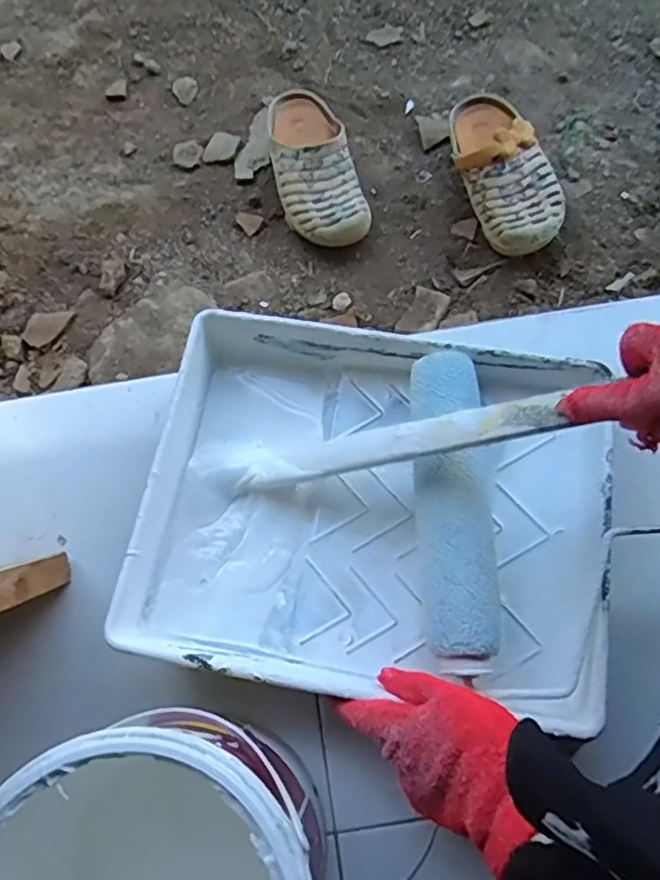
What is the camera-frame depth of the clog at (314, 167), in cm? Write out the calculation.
Edges: (287, 90), (337, 248)
True size across the line of sight ~ 20.6 cm
Size in pixels = sqrt((337 - 287)**2 + (248 - 90)**2) = 166 px
Focal length ~ 630 px
Depth = focal length * true size / size in pixels = 630 * 20.6 / 166 = 78.2 cm
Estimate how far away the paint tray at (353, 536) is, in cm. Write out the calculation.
Edges: (147, 478), (607, 558)
True size across the line of sight ~ 37.4 cm
Size in pixels = sqrt((607 - 147)**2 + (558 - 478)**2) = 467 px
Depth = focal length * true size / size in pixels = 630 * 37.4 / 467 = 50.5 cm
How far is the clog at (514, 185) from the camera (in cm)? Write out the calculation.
Edges: (474, 95), (538, 251)
True size across the line of sight ~ 20.5 cm
Size in pixels = sqrt((538 - 474)**2 + (251 - 95)**2) = 169 px
Depth = focal length * true size / size in pixels = 630 * 20.5 / 169 = 76.4 cm
